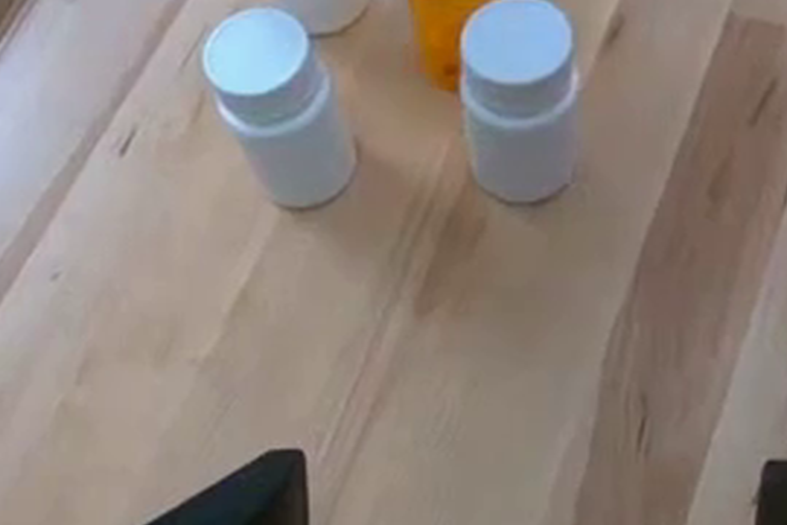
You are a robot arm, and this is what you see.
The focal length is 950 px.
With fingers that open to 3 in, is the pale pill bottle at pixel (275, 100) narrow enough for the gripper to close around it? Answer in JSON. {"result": true}
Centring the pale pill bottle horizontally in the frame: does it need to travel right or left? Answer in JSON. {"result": "right"}
